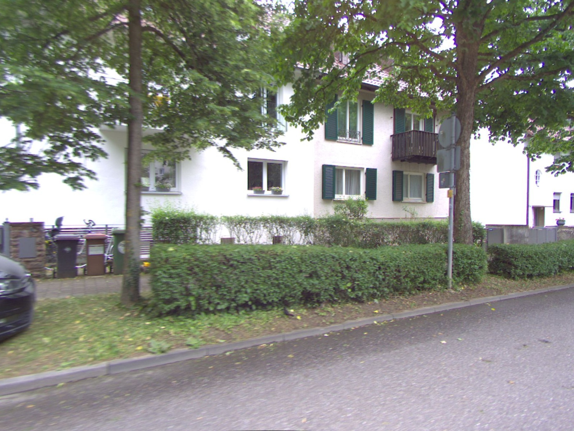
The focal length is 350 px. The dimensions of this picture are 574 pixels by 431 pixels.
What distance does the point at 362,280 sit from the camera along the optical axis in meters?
5.96

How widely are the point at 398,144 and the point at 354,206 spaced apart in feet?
14.4

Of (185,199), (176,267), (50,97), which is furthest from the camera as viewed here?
(185,199)

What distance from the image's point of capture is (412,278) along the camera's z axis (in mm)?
6714

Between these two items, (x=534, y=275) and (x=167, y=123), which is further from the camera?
(x=534, y=275)

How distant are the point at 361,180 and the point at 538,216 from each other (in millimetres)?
15598

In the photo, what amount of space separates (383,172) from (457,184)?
810 centimetres

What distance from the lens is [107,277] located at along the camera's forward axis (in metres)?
7.38

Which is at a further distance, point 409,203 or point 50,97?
point 409,203

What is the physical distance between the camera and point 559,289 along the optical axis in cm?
813

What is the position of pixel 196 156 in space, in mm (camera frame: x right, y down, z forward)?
(-2999, -1874, 11553)

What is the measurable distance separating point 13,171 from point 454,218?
8.37m

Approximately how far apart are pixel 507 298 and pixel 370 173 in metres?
9.51

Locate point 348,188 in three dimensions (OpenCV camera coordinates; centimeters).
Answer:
(275, -115, 1595)

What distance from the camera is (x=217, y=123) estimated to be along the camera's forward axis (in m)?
4.37

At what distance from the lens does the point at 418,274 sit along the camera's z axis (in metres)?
6.75

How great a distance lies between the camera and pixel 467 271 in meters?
7.63

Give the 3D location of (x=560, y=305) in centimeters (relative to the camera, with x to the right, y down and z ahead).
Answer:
(487, 154, 651)

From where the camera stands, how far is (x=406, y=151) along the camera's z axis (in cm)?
1569

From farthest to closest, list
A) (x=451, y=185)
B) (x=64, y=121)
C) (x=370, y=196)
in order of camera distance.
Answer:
(x=370, y=196), (x=451, y=185), (x=64, y=121)

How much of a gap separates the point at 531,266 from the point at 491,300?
271 cm

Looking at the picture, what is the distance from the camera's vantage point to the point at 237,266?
15.7ft

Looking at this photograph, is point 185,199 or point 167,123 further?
point 185,199
